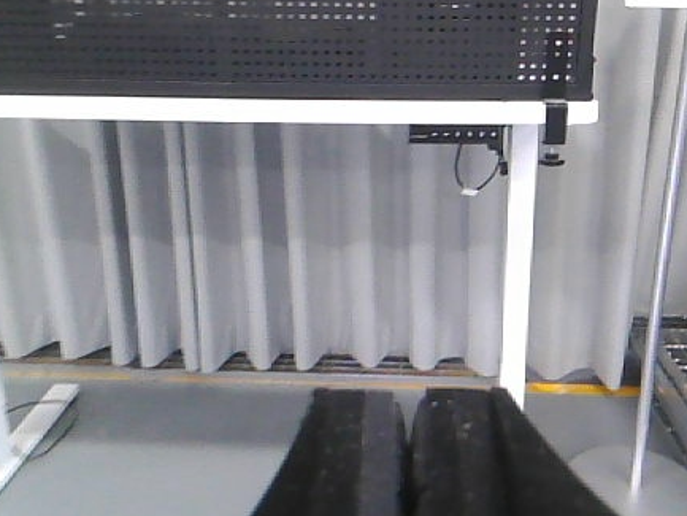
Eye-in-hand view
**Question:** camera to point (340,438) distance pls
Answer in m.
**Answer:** about 0.098 m

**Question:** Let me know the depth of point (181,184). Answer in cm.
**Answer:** about 187.5 cm

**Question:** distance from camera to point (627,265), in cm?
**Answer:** about 179.0 cm

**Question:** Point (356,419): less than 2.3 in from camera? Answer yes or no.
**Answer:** no

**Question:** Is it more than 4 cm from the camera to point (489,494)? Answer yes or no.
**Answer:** yes

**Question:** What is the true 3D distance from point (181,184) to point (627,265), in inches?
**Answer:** about 41.8 in

